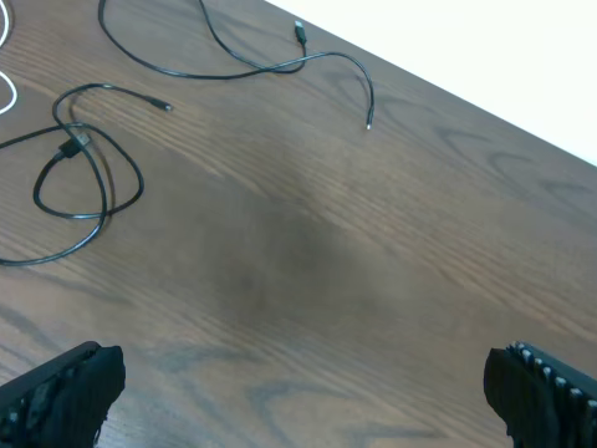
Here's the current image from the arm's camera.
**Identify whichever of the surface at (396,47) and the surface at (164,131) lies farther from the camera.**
The surface at (396,47)

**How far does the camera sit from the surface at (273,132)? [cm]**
About 55 cm

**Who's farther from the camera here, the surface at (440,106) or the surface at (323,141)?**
The surface at (440,106)

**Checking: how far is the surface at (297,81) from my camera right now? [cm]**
About 61 cm

